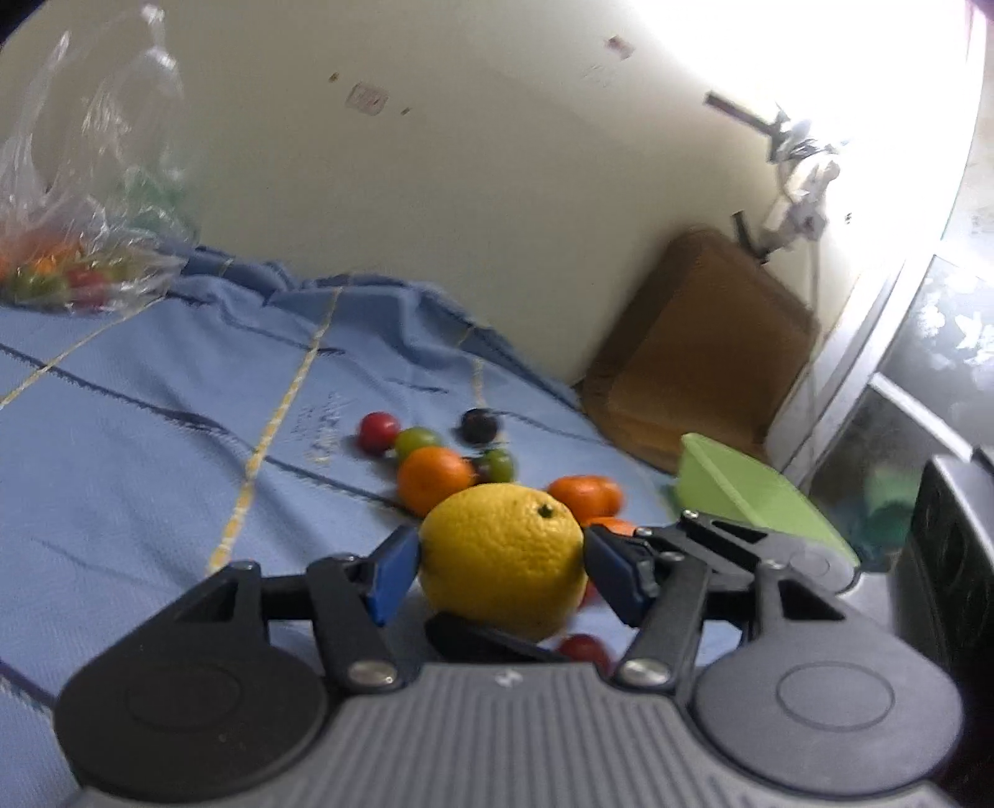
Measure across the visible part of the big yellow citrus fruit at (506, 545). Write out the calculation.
True size ≈ 4.7 cm
Edges: (481, 622), (526, 487)
Apparent size = √((526 - 481)² + (622 - 487)²) = 142 px
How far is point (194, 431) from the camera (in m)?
0.200
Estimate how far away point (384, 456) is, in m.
0.270
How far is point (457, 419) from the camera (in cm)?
36.1
